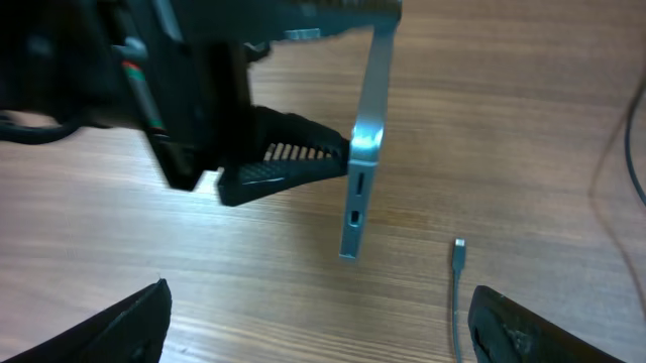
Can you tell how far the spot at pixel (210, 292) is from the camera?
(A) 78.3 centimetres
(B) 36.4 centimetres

B

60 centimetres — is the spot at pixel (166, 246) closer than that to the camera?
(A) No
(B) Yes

B

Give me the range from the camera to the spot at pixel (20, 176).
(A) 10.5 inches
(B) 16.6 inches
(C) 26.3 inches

B

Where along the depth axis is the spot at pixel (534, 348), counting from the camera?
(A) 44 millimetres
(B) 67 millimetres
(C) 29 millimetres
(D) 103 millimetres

B

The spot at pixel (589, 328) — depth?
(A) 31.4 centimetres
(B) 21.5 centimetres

A

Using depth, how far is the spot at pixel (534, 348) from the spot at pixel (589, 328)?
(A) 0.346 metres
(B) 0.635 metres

A

